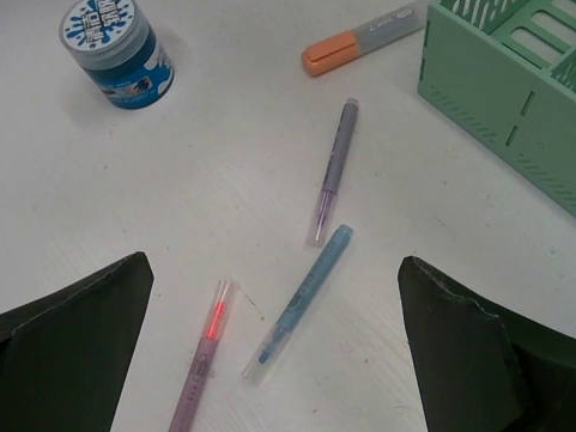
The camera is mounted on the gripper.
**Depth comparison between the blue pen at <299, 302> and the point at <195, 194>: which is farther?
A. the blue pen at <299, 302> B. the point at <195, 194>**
B

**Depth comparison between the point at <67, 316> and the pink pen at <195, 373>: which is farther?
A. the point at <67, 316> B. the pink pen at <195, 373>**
B

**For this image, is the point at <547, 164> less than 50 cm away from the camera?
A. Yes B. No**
A

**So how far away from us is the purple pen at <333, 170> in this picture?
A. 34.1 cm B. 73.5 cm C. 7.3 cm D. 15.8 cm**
A

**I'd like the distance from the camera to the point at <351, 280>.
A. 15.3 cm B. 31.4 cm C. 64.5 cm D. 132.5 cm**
B

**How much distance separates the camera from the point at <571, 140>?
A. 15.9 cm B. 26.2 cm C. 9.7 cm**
B

